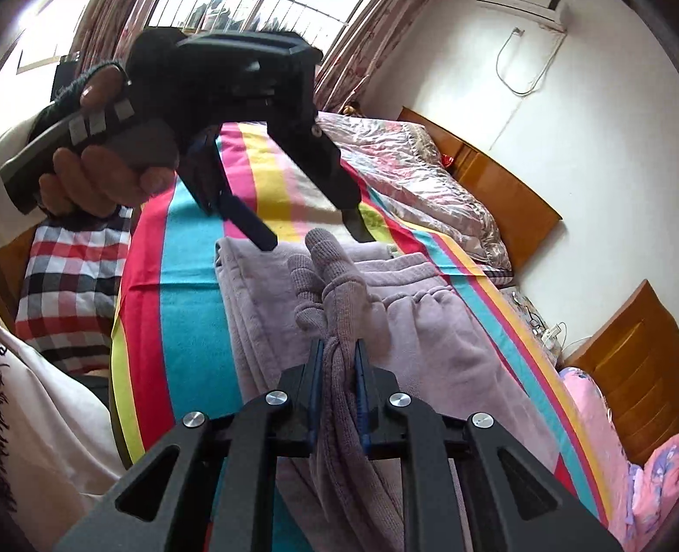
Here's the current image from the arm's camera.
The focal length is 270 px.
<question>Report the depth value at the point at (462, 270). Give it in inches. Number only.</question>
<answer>18.2</answer>
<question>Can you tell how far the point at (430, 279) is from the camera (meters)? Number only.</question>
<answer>0.256</answer>
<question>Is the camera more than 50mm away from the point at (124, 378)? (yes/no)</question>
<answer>Yes.</answer>
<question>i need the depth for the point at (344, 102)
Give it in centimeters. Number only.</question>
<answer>180.7</answer>
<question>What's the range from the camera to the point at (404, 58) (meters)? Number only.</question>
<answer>1.810</answer>
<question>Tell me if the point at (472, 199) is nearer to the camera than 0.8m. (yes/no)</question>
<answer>No.</answer>
